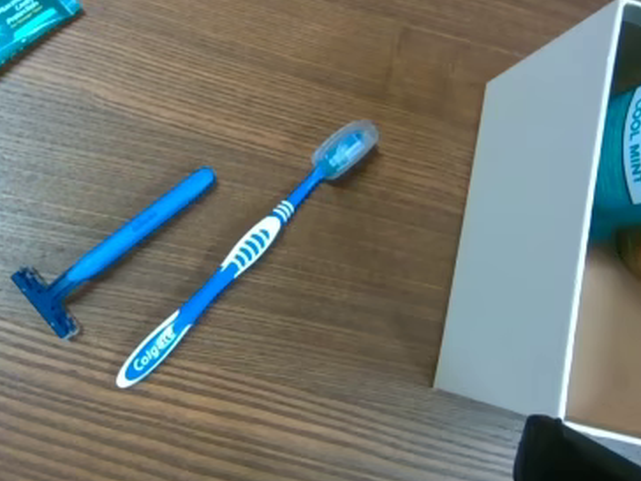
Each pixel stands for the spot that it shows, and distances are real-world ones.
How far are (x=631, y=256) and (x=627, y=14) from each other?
15.7 cm

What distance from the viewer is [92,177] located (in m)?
0.286

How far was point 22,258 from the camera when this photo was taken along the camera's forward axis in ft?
0.889

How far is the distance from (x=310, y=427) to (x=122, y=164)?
171 mm

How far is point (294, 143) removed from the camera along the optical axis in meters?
0.320

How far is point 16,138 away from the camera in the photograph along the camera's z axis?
10.89 inches

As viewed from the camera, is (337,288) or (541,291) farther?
(337,288)

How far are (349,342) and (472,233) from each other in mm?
91

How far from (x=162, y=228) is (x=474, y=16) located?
230mm

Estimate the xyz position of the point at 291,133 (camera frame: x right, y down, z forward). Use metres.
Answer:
(-0.017, -0.060, 0.321)

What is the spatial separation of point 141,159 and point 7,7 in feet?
0.333

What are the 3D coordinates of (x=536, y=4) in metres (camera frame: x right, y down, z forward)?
(0.134, -0.148, 0.378)

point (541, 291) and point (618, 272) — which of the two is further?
point (618, 272)

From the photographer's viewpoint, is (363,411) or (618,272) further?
(618,272)

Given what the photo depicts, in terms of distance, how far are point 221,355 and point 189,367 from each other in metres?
0.018

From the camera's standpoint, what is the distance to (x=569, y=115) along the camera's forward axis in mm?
270

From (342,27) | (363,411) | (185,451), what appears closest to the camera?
(185,451)

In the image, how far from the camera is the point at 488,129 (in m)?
0.343

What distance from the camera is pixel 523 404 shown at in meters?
0.250

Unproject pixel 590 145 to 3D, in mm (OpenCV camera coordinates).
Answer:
(110, -39, 251)

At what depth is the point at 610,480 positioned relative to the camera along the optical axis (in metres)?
0.077

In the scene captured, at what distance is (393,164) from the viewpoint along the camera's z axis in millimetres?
336

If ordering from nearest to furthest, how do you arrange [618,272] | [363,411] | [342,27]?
[363,411] < [342,27] < [618,272]
